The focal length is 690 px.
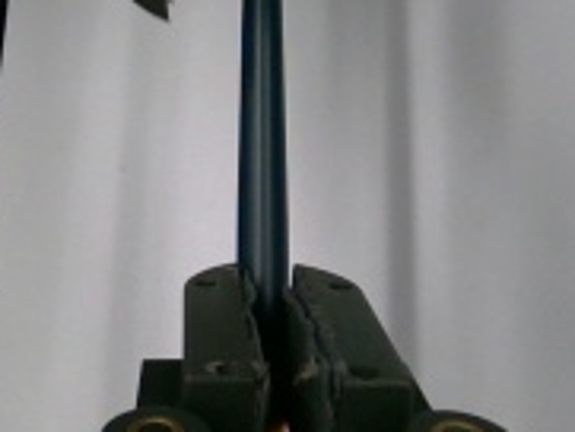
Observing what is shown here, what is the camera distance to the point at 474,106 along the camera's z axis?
0.229m

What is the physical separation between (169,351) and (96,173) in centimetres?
6.3

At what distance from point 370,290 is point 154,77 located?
10.0cm

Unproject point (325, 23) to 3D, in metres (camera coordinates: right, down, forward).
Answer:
(0.012, -0.063, 0.239)

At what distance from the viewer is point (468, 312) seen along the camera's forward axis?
0.680ft

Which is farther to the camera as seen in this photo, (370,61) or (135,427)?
(370,61)

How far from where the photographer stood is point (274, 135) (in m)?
0.102

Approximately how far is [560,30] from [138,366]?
17.1 cm

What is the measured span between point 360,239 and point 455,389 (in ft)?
0.167

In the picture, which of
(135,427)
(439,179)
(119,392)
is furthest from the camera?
(439,179)

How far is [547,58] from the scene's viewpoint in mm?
235

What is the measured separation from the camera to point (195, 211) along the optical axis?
0.217m

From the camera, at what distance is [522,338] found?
0.205 m

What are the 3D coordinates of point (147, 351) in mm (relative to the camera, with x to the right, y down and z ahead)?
(-42, 40, 201)

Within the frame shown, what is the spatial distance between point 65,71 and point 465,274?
14.5cm

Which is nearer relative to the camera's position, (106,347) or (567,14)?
(106,347)

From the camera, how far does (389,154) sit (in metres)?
0.223

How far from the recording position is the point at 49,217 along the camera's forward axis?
214mm

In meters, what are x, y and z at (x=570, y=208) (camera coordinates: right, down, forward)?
(0.083, -0.002, 0.218)

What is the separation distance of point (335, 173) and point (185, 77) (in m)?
0.059

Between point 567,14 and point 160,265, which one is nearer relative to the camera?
point 160,265

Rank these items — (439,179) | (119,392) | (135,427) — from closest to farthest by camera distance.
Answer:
(135,427) → (119,392) → (439,179)

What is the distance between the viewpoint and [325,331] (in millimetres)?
83
